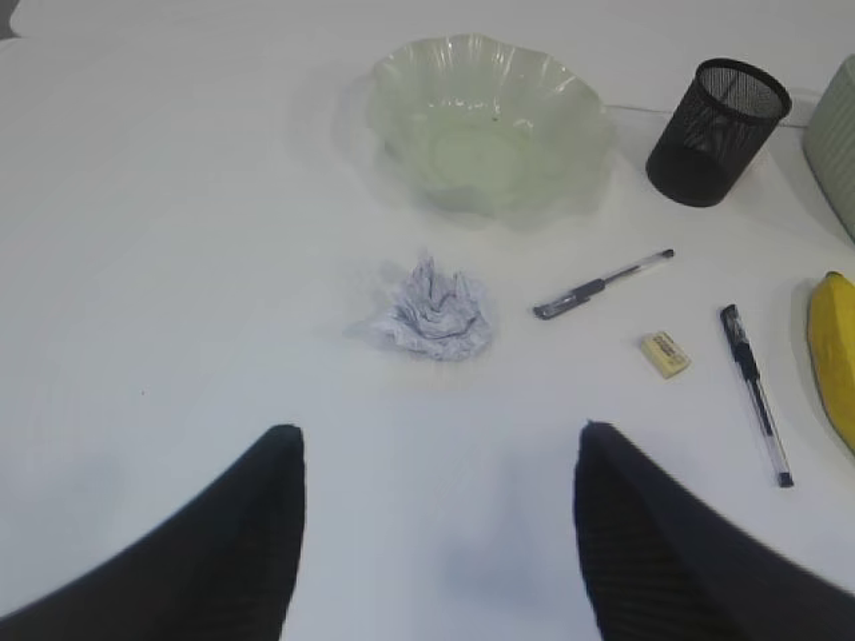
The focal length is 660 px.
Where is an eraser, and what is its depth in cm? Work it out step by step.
Pixel: (663, 353)
Endpoints: (649, 335), (679, 371)
Size in the image = sqrt((679 - 649)^2 + (371 - 335)^2) = 47 px
Actual size: about 3.3 cm
Distance = focal length * actual size / size in the image = 660 * 3.3 / 47 = 46.3 cm
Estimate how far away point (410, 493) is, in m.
0.404
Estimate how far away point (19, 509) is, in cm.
36.4
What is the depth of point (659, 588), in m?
0.084
